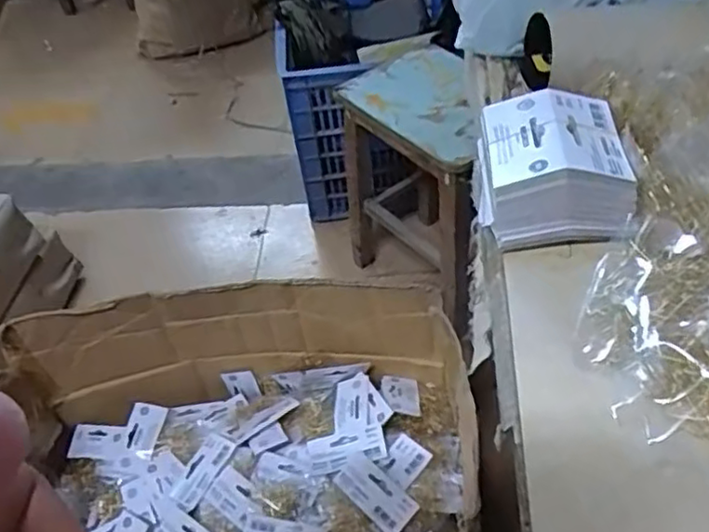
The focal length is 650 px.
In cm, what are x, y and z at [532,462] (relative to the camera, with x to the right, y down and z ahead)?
(10.2, 11.2, 37.1)

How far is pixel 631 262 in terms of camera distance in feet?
1.41

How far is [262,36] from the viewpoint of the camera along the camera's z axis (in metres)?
2.53

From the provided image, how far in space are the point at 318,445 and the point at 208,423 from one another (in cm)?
18.9

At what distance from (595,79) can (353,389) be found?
54.0 cm

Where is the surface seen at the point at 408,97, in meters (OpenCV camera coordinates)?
(0.097, -0.302, 1.161)

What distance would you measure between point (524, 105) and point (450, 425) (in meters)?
0.53

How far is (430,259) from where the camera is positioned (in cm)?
122.2

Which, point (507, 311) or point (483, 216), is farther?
point (483, 216)

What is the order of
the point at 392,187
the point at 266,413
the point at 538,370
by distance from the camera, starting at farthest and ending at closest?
the point at 392,187, the point at 266,413, the point at 538,370

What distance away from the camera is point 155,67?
7.747ft

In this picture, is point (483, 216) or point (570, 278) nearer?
point (570, 278)

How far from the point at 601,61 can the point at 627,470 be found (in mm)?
343

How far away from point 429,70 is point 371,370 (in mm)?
574

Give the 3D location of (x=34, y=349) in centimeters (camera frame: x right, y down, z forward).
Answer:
(-43.2, 11.3, 87.7)

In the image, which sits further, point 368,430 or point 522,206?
point 368,430

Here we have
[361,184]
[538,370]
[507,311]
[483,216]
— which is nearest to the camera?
[538,370]

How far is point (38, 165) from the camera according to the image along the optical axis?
1936 millimetres

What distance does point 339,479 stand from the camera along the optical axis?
81.0 cm

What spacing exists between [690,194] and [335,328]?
1.823 ft

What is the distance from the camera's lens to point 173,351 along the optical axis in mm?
948

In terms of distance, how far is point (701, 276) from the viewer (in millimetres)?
412

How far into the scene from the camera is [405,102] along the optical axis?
3.795 ft
